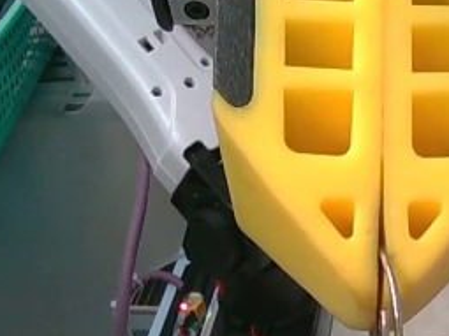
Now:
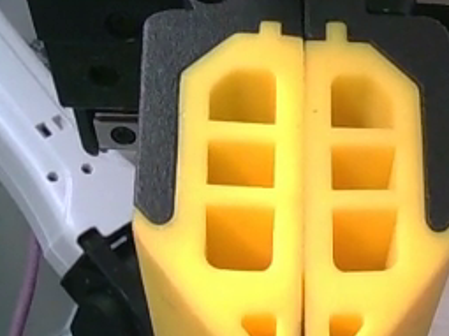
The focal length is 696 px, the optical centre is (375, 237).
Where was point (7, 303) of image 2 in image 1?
[125, 231]
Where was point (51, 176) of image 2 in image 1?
[155, 91]
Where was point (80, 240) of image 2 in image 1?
[186, 153]
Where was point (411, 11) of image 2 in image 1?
moved
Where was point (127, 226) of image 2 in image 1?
hidden
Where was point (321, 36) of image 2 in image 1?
moved
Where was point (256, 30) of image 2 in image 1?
moved
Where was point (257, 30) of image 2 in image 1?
moved
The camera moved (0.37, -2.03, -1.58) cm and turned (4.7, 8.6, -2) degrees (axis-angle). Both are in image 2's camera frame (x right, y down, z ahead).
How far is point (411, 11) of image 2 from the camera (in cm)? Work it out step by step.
In image 1: it moved, so can't triangulate
Depth by eye: about 12.6 cm
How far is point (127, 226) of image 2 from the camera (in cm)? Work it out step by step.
In image 1: hidden, so can't triangulate
Depth by eye: about 38.9 cm
